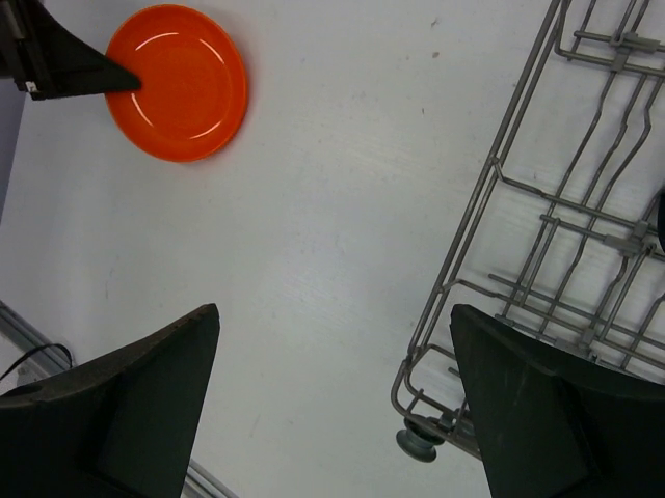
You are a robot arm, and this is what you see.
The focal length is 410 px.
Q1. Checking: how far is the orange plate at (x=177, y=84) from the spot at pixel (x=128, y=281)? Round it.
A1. About 24 centimetres, straight-line.

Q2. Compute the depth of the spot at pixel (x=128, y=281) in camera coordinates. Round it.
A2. 50 centimetres, roughly.

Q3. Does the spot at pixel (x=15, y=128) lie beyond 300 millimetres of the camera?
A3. yes

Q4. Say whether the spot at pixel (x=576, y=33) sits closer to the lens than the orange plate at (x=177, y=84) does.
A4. yes

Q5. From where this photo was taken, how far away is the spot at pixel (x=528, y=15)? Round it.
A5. 31 centimetres or so.

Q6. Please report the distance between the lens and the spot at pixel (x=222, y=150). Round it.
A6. The camera is 43 centimetres from the spot at pixel (x=222, y=150).

